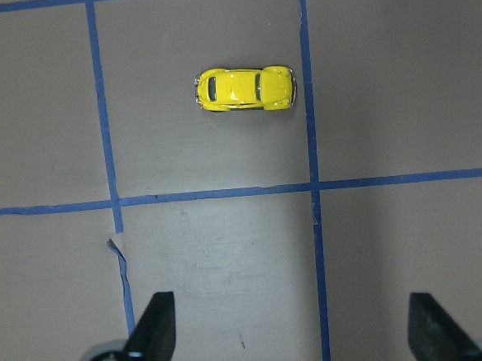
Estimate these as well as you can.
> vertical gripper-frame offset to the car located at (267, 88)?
up: 110 millimetres
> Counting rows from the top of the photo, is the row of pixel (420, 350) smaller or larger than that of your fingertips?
larger
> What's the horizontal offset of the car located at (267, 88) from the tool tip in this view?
left: 6 millimetres
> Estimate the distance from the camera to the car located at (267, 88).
416 millimetres
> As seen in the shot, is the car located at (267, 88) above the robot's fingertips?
yes
